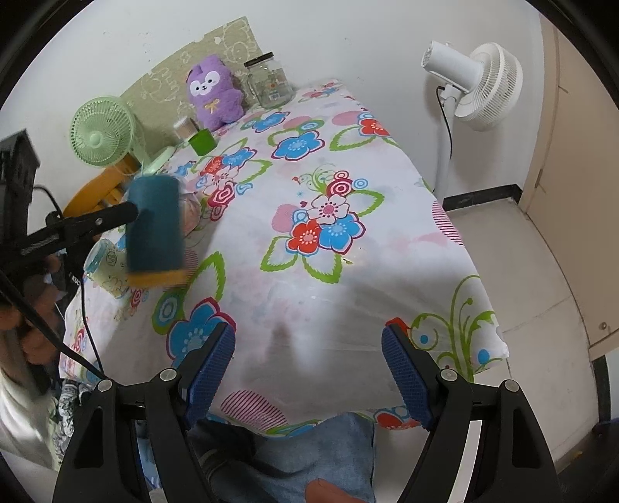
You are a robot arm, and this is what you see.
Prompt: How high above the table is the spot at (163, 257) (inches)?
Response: 2.0 inches.

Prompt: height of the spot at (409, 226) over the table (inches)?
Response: 0.0 inches.

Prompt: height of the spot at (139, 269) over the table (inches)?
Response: 2.4 inches.

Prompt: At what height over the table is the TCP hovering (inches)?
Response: 1.3 inches.

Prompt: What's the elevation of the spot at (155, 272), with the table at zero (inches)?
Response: 1.9 inches.

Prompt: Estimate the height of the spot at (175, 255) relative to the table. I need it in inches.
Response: 1.6 inches.

